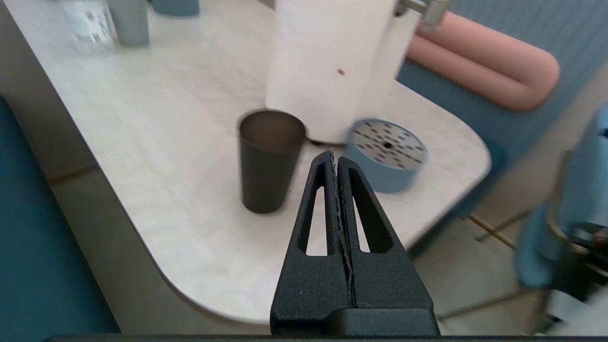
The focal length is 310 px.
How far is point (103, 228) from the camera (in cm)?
119.2
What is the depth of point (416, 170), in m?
0.446
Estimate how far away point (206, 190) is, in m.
0.408
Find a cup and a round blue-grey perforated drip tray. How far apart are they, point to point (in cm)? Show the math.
Cup: at (271, 129), depth ≈ 36.7 cm
Round blue-grey perforated drip tray: at (385, 148), depth ≈ 46.6 cm
Gap in the image plane ≈ 16.2 cm
Depth gap = 46.6 − 36.7 = 9.9 cm
Distance = √(gap in the image plane² + depth gap²) = √(16.2² + 9.9²) = 19.0 cm
